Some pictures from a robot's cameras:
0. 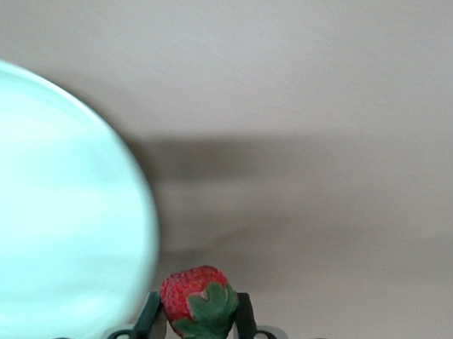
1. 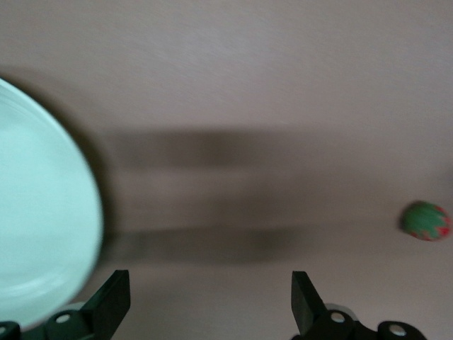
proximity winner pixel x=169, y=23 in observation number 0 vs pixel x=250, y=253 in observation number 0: pixel x=169, y=23 in observation number 0
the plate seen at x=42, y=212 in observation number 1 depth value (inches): 8.0
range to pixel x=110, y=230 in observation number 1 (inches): 8.5
